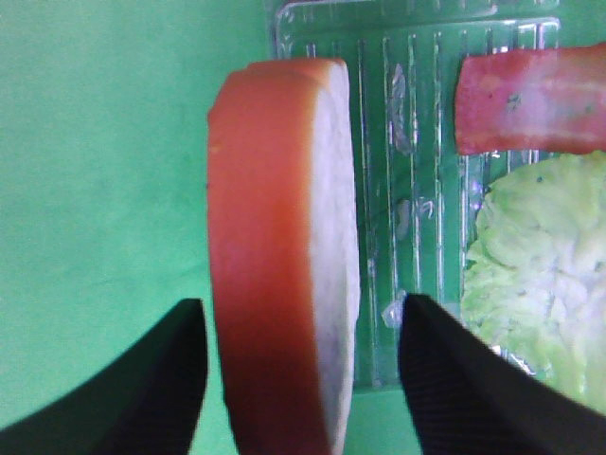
[request] If the gripper moved sideways into the bacon strip, which side of the gripper, left or right, would trail behind the contact, as the camera sees it?
[reply] left
[request] Which direction in the picture, right or left, would the bacon strip travel if it were pushed directly toward the gripper?
[reply] left
